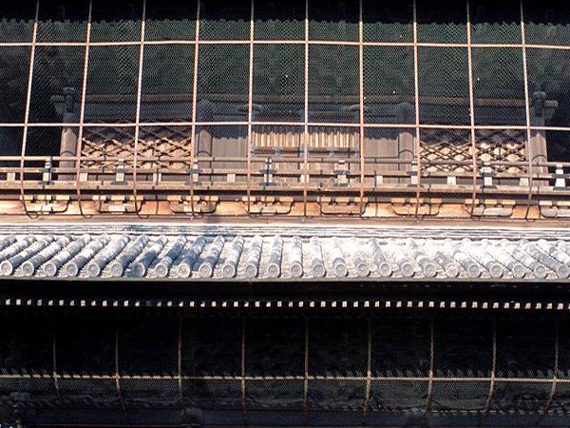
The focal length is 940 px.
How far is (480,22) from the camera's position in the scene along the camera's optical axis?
16234 mm

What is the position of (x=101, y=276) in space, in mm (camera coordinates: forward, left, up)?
(12241, 2390, -814)

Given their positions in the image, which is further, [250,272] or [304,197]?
[304,197]

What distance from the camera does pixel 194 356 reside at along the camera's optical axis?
13.3 metres

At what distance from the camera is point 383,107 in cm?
1720

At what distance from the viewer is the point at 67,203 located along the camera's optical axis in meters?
15.4

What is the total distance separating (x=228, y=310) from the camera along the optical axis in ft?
42.1

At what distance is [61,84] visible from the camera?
1762cm

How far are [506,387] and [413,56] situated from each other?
20.0 feet

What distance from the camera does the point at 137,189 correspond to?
595 inches

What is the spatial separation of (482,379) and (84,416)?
5.83 meters

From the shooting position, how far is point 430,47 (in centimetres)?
1610

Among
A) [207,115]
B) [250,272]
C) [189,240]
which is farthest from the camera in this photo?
[207,115]

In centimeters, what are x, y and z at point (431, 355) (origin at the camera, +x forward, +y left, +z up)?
(1310, -208, -199)

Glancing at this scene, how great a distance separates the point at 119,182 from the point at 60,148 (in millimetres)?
2930

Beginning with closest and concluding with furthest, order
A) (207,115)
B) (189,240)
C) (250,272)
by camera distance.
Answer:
1. (250,272)
2. (189,240)
3. (207,115)

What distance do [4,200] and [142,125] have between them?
101 inches

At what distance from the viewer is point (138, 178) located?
15970 mm

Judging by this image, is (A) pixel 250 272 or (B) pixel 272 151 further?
(B) pixel 272 151

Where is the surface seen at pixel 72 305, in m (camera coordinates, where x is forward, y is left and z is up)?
(12.67, 2.86, -1.24)

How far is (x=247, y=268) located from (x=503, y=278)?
3.35m

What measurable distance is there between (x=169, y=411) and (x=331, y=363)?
2.53m

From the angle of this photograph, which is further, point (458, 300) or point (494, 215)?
point (494, 215)
